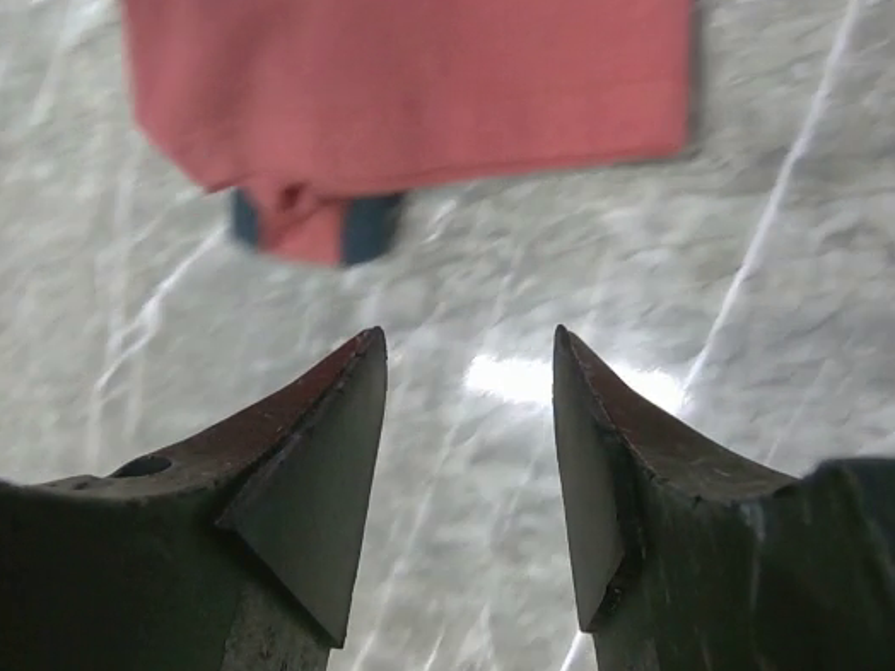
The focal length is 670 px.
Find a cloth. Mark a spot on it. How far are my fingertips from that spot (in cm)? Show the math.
Where the fingertips would meet: pixel (466, 348), depth ≈ 14.9 cm
Cloth: pixel (357, 28), depth ≈ 23.2 cm
Forward = object depth − fingertip depth = 23.2 − 14.9 = 8.3 cm
Right of the fingertips ≈ -4.1 cm
Down from the fingertips ≈ -10.1 cm
Total distance = √(forward² + right² + down²) = √(8.3² + (-4.1)² + (-10.1)²) = 13.7 cm
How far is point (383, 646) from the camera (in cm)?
30.5
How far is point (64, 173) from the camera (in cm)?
36.5
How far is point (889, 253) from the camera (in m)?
0.199
